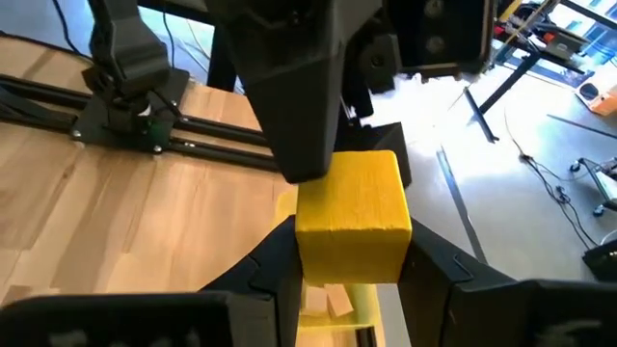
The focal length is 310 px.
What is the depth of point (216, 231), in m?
0.450
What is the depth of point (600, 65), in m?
3.748
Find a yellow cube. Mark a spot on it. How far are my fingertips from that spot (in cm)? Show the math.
Where the fingertips would meet: at (344, 227), depth ≈ 10.9 cm
Yellow cube: at (349, 217), depth ≈ 8.7 cm
Forward = object depth − fingertip depth = 8.7 − 10.9 = -2.2 cm
Right of the fingertips ≈ -0.1 cm
Down from the fingertips ≈ -0.7 cm
Distance = √(forward² + right² + down²) = √((-2.2)² + (-0.1)² + (-0.7)²) = 2.3 cm
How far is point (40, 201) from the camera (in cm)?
38.8
